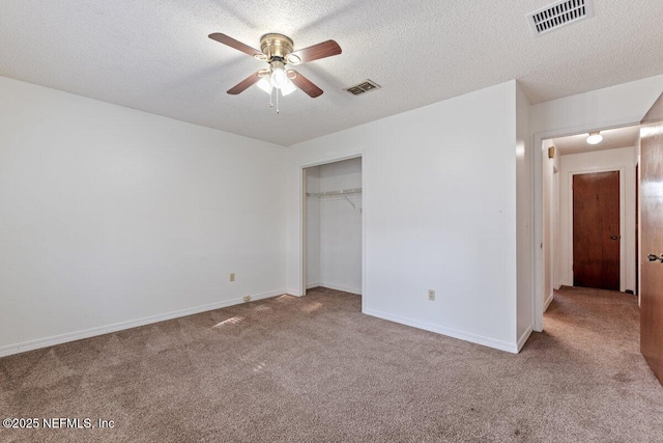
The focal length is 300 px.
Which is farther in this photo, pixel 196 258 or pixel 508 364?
pixel 196 258

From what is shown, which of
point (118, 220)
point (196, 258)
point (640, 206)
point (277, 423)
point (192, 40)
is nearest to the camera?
point (277, 423)

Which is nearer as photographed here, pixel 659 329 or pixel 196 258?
pixel 659 329

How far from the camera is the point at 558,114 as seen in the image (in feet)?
10.2

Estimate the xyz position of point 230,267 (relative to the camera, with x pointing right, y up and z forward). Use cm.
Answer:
(-145, -66, 427)

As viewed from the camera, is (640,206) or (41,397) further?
(640,206)

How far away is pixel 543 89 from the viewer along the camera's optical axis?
114 inches

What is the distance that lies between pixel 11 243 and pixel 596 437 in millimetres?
4627

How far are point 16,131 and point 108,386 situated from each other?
8.08 ft

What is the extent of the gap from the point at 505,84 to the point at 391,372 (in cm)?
275

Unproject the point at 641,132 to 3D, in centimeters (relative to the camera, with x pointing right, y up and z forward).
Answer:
(282, 81, 270)

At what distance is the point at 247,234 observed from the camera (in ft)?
14.7

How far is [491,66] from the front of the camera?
8.11 ft

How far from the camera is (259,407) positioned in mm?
1924

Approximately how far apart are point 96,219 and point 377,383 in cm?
323

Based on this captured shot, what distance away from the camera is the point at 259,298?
458 centimetres

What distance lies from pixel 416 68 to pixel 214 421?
9.72 ft

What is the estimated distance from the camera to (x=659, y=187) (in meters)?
2.18

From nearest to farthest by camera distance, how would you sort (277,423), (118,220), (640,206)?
(277,423) → (640,206) → (118,220)

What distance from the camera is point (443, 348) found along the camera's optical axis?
2.80 m

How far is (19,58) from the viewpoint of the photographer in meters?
2.36

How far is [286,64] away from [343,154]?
189cm

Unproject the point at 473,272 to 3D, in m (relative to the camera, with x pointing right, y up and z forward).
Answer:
(1.43, -0.51, 2.98)
